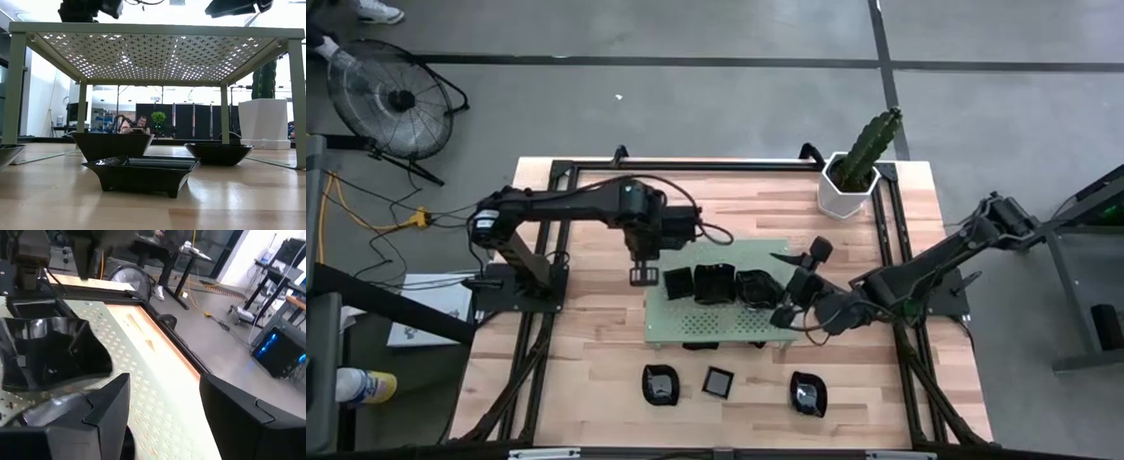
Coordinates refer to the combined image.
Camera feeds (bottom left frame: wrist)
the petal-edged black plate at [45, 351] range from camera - 219 mm
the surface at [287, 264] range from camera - 3100 mm
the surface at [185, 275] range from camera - 3381 mm
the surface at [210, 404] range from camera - 93 mm
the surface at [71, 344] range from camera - 236 mm
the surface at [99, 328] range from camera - 287 mm
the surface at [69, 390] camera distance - 185 mm
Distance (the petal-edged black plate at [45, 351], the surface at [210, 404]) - 190 mm
